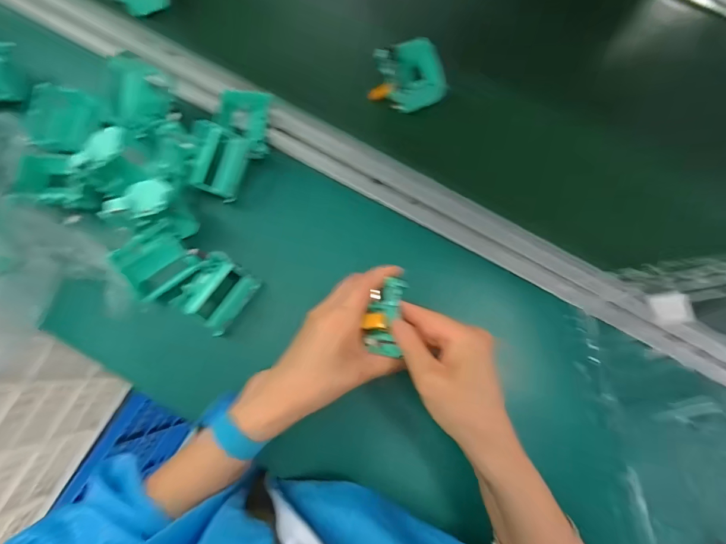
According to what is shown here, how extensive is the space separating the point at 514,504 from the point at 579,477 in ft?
0.550

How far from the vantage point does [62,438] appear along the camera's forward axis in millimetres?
586

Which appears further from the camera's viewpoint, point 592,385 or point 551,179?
point 551,179

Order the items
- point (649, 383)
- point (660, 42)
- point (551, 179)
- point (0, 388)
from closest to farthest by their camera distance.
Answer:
1. point (649, 383)
2. point (0, 388)
3. point (660, 42)
4. point (551, 179)

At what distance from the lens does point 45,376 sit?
494mm

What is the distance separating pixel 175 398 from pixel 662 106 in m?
0.740

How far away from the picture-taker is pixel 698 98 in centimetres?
48.4

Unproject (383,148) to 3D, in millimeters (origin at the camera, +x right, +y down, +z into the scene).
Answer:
(42, -255, 784)

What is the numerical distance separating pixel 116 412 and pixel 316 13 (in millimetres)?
798

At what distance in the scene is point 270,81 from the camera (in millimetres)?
692

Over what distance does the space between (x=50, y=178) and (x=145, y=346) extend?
0.727 feet

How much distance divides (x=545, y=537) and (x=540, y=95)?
2.132 ft

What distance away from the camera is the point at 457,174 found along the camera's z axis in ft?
2.466

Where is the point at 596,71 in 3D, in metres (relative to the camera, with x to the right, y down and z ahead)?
(0.365, -0.314, 0.594)

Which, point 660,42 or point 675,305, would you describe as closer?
point 675,305

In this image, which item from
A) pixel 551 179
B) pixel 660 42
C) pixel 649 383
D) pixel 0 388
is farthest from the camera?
pixel 551 179

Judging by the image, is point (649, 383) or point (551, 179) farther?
point (551, 179)

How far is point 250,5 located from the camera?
0.635 m

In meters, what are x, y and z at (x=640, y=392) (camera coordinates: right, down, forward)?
(0.281, 0.122, 0.384)

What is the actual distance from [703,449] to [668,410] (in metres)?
0.052

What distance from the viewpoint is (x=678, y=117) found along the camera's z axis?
1.656 ft

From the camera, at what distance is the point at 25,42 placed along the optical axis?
0.482 meters

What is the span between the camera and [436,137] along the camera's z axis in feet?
2.475
